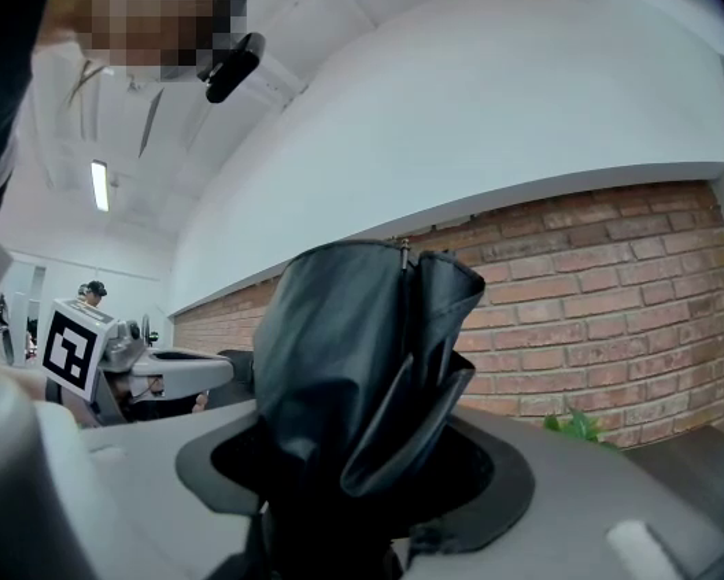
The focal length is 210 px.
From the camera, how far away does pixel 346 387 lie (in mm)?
66

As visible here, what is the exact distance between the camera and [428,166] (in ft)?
1.654

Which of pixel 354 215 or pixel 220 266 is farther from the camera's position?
pixel 220 266

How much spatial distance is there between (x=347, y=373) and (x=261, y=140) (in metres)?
1.922

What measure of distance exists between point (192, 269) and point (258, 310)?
146.3 centimetres

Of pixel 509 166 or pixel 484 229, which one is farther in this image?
pixel 484 229

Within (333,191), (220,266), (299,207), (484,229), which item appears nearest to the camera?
(484,229)

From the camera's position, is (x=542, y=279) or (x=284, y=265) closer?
(x=542, y=279)

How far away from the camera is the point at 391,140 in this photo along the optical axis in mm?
589

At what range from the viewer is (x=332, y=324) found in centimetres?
7.1

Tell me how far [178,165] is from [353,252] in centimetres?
328.5

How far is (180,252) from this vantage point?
2623 mm

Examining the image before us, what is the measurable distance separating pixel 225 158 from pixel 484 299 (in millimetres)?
2895

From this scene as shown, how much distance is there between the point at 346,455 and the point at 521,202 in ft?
2.034

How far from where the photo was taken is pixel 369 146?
637 millimetres

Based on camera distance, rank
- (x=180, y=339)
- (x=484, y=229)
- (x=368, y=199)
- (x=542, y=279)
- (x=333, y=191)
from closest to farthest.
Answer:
(x=542, y=279) < (x=484, y=229) < (x=368, y=199) < (x=333, y=191) < (x=180, y=339)

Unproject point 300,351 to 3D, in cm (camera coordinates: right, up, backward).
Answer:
(-2.2, -2.2, -7.0)

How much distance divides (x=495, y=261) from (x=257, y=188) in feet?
4.277

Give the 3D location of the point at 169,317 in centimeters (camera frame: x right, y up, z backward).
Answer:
(-334.8, -46.0, -274.4)

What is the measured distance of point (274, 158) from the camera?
3.501ft

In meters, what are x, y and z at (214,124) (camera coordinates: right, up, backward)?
(-1.473, 1.713, -1.478)

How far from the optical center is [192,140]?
157.7cm

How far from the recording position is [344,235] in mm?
634
